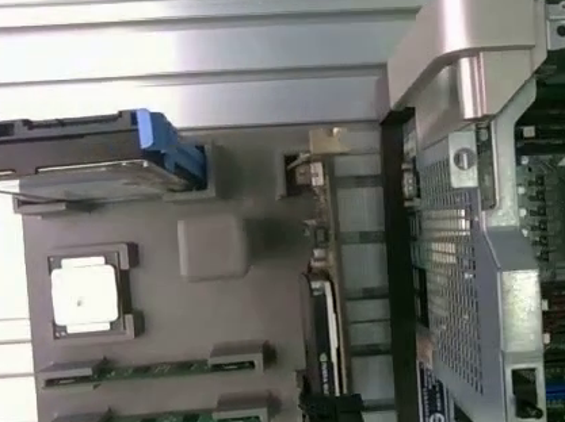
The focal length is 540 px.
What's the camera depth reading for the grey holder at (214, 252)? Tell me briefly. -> 23.4cm, roughly.
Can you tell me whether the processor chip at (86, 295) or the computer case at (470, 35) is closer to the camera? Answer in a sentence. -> The computer case is nearer.
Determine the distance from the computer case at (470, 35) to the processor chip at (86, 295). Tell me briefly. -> About 28.2cm, straight-line.
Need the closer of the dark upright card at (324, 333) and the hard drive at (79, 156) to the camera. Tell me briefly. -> Going with the hard drive.
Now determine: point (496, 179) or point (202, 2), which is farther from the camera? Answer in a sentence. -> Point (202, 2) is the more distant one.
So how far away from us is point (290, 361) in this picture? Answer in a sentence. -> I'd estimate 36.5cm.
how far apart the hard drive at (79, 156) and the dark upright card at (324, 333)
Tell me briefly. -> Approximately 15.7cm.
